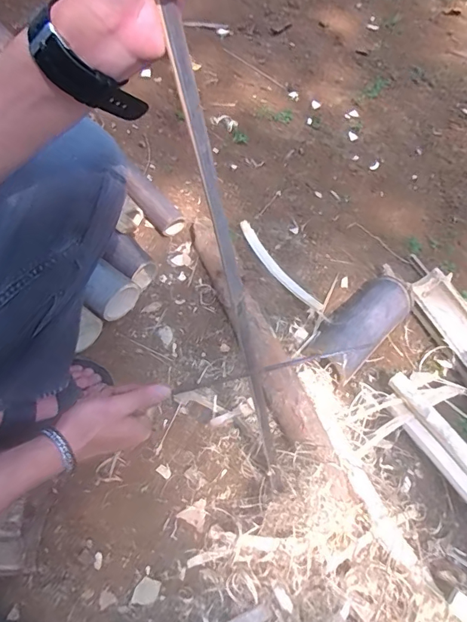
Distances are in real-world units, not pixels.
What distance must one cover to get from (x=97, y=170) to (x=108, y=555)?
508 millimetres

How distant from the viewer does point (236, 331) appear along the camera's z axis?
800 mm

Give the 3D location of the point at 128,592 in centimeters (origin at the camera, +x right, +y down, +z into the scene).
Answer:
(-14.0, 37.7, 57.6)

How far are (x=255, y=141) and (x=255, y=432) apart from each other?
2.485 ft

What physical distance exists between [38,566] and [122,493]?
0.13 metres

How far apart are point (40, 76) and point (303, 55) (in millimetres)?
1306

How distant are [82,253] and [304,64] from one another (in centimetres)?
119.8

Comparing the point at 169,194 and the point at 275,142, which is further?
the point at 275,142

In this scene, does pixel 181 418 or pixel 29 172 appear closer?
pixel 29 172

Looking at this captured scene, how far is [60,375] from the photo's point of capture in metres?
0.58

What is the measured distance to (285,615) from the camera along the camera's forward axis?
0.56m

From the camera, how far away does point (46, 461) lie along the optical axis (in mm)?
398

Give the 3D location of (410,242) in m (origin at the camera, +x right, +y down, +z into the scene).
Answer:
(0.405, -0.158, 0.985)

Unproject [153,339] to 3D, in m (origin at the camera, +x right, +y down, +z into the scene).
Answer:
(-0.145, 0.052, 0.778)

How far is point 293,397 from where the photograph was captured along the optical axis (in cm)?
69.2

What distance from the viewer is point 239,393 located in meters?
0.73

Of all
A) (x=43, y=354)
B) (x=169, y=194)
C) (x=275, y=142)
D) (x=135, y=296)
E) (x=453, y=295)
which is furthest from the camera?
(x=275, y=142)

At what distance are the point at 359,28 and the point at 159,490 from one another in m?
1.57

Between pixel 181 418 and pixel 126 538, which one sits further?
pixel 181 418

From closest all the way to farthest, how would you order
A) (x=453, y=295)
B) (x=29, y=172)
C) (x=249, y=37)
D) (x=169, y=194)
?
(x=29, y=172)
(x=453, y=295)
(x=169, y=194)
(x=249, y=37)

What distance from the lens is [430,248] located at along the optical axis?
3.207 ft

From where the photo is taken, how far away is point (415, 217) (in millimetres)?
1037

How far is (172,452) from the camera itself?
2.230ft
